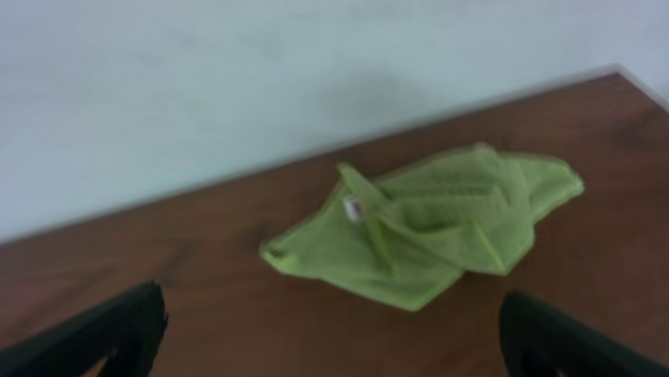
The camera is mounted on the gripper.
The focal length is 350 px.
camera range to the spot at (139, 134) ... 31.3 centimetres
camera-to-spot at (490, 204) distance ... 26.7 centimetres
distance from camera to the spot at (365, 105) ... 35.9 centimetres
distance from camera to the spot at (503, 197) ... 26.8 centimetres
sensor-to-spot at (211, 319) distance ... 29.0 centimetres
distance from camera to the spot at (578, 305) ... 27.1 centimetres
